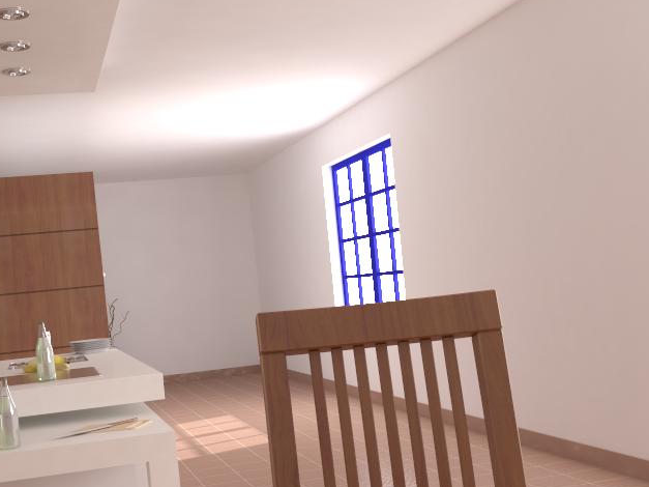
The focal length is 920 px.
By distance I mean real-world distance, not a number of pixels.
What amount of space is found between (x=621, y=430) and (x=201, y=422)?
12.8 ft

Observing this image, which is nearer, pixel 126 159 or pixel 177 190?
pixel 126 159

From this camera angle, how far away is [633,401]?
176 inches

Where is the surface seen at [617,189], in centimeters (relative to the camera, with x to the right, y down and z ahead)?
(138, -25, 448)

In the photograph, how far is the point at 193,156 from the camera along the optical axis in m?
9.64

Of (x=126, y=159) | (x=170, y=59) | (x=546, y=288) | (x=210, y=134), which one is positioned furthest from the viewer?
(x=126, y=159)

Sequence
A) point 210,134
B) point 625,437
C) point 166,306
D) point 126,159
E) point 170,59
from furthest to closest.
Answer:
point 166,306
point 126,159
point 210,134
point 170,59
point 625,437

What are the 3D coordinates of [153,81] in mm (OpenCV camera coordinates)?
(-1127, -1066, 6063)

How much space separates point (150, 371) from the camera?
3572mm

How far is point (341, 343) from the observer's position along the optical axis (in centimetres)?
124

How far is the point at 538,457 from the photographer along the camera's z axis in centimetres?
510

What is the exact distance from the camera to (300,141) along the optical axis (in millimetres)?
9285

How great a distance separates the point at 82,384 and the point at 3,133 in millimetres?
4440

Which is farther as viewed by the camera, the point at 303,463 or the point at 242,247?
the point at 242,247

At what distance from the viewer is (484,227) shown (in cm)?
576

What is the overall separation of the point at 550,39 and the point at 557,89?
265 mm

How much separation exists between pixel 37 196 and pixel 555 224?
344cm

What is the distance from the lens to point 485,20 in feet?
18.1

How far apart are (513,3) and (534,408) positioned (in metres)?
2.27

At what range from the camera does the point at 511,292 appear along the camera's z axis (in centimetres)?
550

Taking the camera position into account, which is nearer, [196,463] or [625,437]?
[625,437]

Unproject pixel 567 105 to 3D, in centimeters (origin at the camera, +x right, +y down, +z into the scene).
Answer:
(123, -70, 483)

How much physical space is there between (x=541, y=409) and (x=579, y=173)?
138 cm
